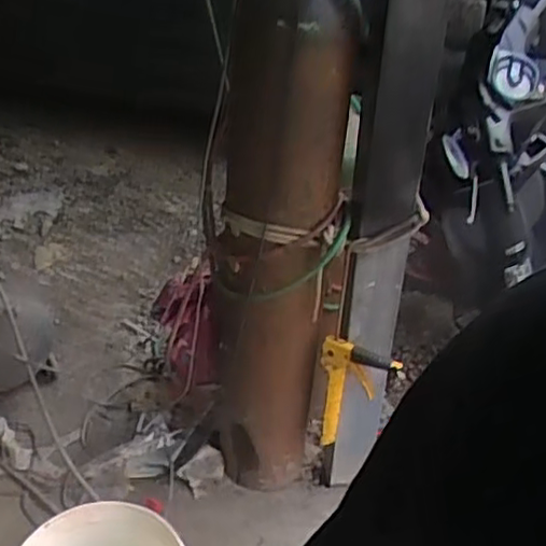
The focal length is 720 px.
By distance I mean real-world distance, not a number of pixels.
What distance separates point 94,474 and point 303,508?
1.780 feet

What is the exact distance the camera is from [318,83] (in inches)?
48.90

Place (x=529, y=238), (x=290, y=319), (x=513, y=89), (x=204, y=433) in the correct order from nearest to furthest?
(x=290, y=319) → (x=513, y=89) → (x=204, y=433) → (x=529, y=238)

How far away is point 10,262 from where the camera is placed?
9.199 feet

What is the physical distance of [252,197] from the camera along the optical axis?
57.18 inches

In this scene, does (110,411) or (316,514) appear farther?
(110,411)

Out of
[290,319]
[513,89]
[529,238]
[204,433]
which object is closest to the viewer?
[290,319]

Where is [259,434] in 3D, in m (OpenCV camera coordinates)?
(-0.034, 0.387, 1.700)

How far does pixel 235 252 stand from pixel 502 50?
0.83 meters

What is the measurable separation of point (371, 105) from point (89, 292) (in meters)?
1.54

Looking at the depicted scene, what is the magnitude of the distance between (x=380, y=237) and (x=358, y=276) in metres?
0.10

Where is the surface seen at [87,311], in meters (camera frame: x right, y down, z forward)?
(-0.650, 0.137, 2.496)

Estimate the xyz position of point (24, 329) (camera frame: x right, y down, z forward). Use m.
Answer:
(-0.669, 0.151, 1.904)

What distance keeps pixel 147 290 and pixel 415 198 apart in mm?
1484

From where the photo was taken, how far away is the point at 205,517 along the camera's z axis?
1745mm

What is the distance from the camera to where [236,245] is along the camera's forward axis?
1396 millimetres

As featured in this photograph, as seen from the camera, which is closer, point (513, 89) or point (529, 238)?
point (513, 89)

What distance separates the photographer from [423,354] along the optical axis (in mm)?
2410

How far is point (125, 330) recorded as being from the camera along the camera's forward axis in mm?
2408

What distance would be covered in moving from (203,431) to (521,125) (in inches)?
42.91

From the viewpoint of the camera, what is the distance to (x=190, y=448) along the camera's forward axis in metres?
1.80

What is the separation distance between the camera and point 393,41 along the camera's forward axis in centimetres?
115.0

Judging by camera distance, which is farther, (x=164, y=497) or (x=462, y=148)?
(x=164, y=497)
